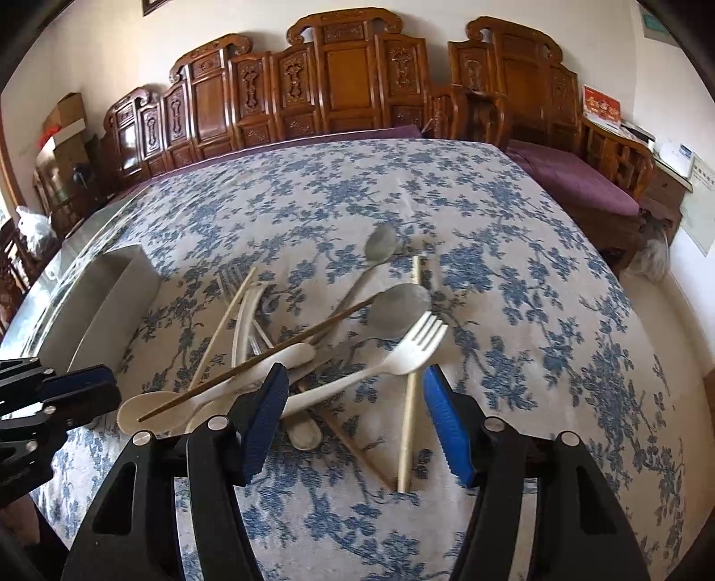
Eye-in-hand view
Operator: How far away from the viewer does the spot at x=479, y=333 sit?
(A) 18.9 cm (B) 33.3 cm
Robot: A
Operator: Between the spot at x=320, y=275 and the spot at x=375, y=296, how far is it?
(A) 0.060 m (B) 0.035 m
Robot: A
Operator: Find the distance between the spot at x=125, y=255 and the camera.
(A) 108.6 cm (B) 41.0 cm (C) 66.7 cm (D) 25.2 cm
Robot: D
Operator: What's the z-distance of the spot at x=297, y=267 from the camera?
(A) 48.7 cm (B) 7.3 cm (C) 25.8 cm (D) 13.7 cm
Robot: C
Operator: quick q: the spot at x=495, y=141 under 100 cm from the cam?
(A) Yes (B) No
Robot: A
